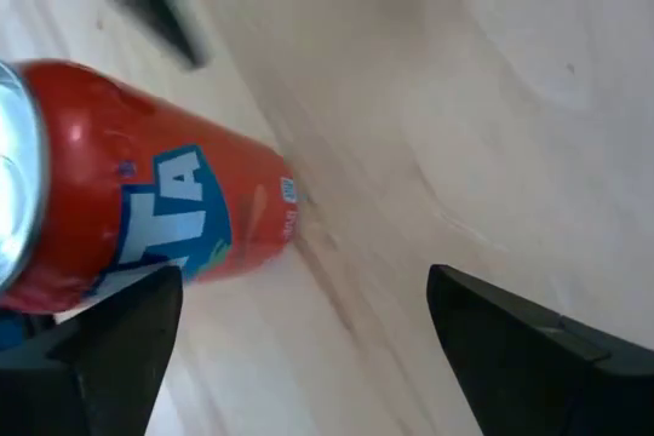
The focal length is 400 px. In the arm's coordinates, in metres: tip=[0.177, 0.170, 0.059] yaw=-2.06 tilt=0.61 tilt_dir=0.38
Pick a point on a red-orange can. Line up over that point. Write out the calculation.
Red-orange can: pixel (116, 207)
Spot straight below the gripper: (373, 263)
Gap right in the picture ≈ -0.028 m
Gap up in the picture ≈ 0.020 m
Picture right, in the arm's axes = (cos(yaw), sin(yaw)) = (cos(-2.06), sin(-2.06)) = (-0.470, -0.883)
Picture up, in the arm's axes = (-sin(yaw), cos(yaw)) = (0.883, -0.470)
Move = gap right × picture right + gap up × picture up = -0.028 × (-0.470, -0.883) + 0.020 × (0.883, -0.470) = (0.031, 0.015) m
Target = tip + move = (0.177, 0.170) + (0.031, 0.015) = (0.208, 0.185) m
Distance to move = √(0.031² + 0.015²) = 0.034 m
Lined up before the move (within 0.02 m)? 0.034 ≥ 0.02, so no
